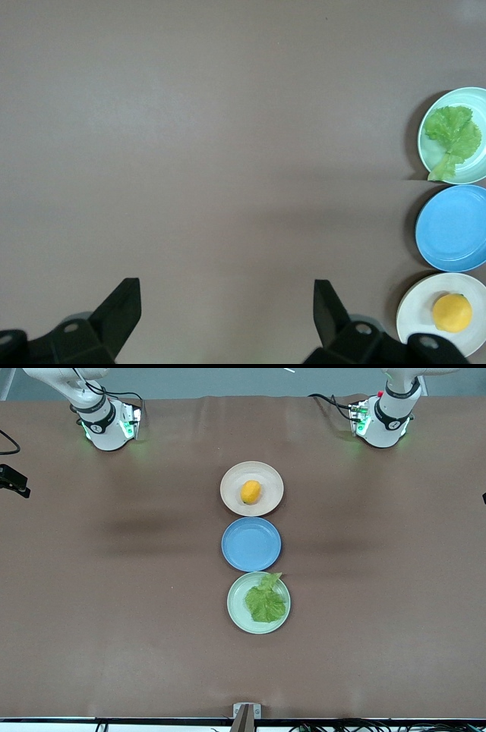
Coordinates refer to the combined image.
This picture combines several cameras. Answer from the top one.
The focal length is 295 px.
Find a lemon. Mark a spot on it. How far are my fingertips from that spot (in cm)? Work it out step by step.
Where the fingertips would meet: at (227, 296), depth ≈ 16.4 cm
Lemon: at (452, 311), depth ≈ 64.3 cm
Forward = object depth - fingertip depth = 64.3 - 16.4 = 47.9 cm
Right of the fingertips ≈ 46.8 cm
Down from the fingertips ≈ 21.8 cm
Straight-line distance = √(forward² + right² + down²) = √(47.9² + 46.8² + 21.8²) = 70.4 cm
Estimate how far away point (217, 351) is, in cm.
69.0
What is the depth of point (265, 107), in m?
0.604
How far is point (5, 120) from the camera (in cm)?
59.4
